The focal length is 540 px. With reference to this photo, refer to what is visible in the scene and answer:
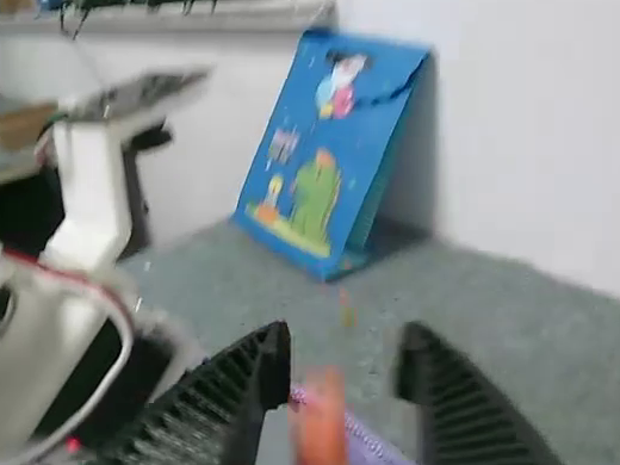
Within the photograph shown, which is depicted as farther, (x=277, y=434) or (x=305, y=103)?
(x=305, y=103)

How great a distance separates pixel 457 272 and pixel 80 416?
446 mm

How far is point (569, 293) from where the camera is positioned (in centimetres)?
47.5

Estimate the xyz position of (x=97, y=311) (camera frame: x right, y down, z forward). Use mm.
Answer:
(-53, 20, 138)

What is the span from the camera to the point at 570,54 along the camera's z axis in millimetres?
430

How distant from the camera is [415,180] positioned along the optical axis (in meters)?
0.606

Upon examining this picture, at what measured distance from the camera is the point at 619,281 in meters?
0.472

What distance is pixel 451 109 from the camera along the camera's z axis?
0.534m

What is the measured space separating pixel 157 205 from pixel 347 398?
862mm

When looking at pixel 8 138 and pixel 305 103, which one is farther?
pixel 8 138

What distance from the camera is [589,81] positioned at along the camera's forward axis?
1.400 ft

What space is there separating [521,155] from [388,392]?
0.255 meters

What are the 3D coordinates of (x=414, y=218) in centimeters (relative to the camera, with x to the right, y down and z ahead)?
(12.3, -1.6, 63.0)

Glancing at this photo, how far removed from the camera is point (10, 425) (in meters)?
0.129

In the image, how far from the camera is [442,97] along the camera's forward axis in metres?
0.537

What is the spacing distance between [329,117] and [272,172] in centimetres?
9.8

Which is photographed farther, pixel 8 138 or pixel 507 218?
pixel 8 138
